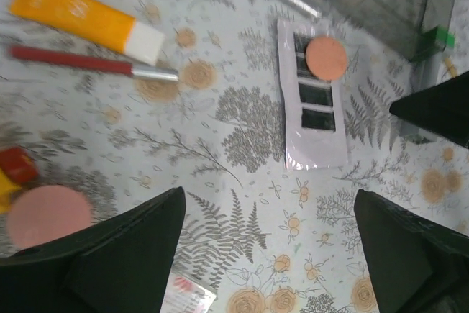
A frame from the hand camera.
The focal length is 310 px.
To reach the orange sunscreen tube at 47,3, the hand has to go left.
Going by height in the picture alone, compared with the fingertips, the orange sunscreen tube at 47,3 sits higher.
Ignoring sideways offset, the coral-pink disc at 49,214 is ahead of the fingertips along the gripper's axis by 39 millimeters.
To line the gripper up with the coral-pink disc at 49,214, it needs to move 173 millimeters left.
